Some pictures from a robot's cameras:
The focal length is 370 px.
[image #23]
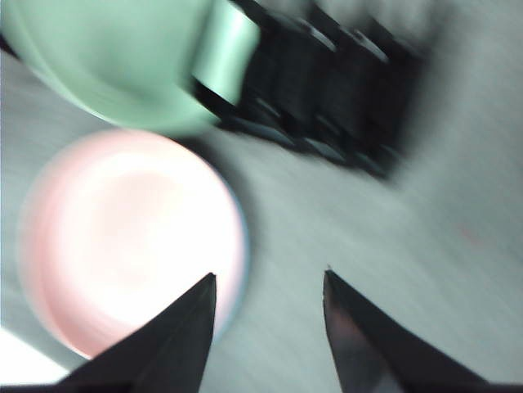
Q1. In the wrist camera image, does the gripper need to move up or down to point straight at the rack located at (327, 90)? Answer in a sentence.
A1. To face the rack located at (327, 90) head-on, the arm should shift in its camera frame up.

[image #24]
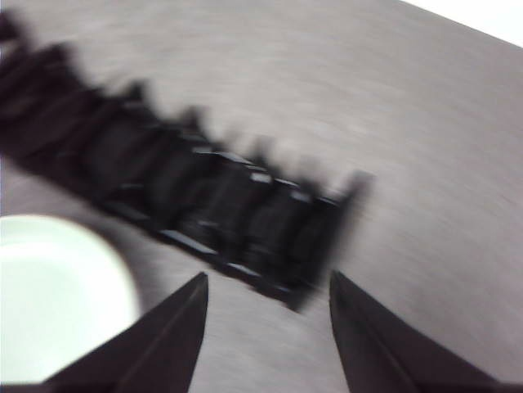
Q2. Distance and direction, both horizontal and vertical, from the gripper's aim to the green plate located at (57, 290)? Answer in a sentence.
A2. To line the gripper up with the green plate located at (57, 290), it should move 181mm left and 119mm down.

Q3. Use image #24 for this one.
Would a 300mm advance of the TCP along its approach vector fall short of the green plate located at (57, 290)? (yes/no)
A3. no

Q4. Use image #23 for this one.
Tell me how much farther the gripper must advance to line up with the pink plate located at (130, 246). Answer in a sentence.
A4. The axial distance from the jaws to the pink plate located at (130, 246) is 210mm.

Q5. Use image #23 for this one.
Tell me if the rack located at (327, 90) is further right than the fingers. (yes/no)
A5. yes

